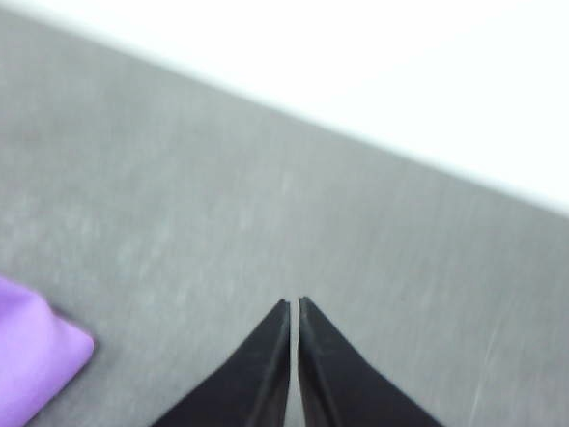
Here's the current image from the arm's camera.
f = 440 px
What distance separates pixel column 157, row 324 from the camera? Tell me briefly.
The depth is 0.375 m.
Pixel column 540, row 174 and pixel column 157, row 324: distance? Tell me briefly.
Approximately 0.557 m.
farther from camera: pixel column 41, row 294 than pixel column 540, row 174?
no
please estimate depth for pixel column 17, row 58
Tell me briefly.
I'd say 0.671 m.
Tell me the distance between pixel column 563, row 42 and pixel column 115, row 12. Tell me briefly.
Best guess: 0.661 m.
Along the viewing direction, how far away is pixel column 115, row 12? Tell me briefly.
Looks like 0.725 m.
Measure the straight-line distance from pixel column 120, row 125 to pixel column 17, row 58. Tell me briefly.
The distance is about 0.233 m.
